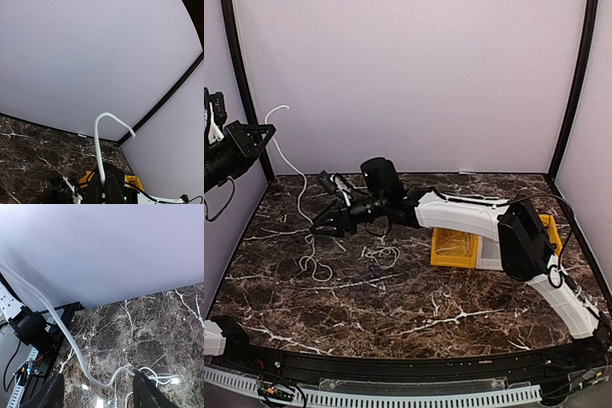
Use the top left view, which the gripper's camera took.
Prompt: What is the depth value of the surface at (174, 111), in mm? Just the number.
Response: 909

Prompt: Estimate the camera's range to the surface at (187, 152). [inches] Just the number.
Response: 29.8

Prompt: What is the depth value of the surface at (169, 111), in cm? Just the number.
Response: 93.9

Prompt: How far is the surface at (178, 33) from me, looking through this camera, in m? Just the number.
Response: 0.668

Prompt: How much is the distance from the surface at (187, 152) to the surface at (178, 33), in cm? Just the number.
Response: 70.2

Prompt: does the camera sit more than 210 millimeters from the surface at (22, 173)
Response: yes

